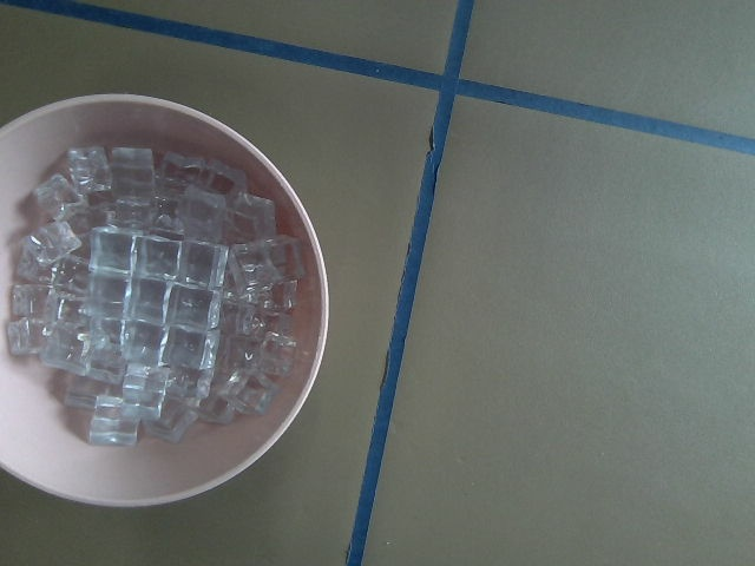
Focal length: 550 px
Compared with the ice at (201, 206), the pink bowl at (45, 453) sits to the left in the photo.
The way the pink bowl at (45, 453) must go, vertically in the frame, to land at the ice is up.
